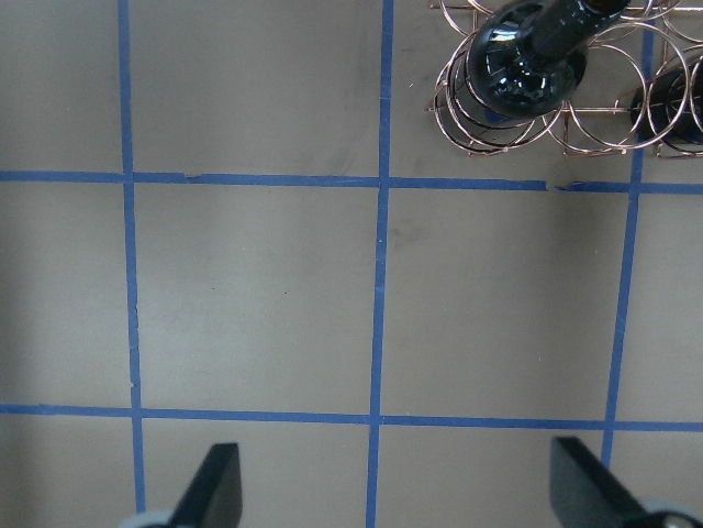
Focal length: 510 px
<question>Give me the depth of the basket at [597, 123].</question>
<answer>47.0 centimetres.</answer>
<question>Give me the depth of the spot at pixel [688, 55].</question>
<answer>46.3 centimetres.</answer>
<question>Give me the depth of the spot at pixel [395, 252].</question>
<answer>49.3 centimetres.</answer>
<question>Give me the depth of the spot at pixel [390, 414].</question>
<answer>51.9 centimetres.</answer>
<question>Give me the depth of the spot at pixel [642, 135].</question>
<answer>45.5 centimetres.</answer>
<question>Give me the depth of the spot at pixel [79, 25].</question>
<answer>46.5 centimetres.</answer>
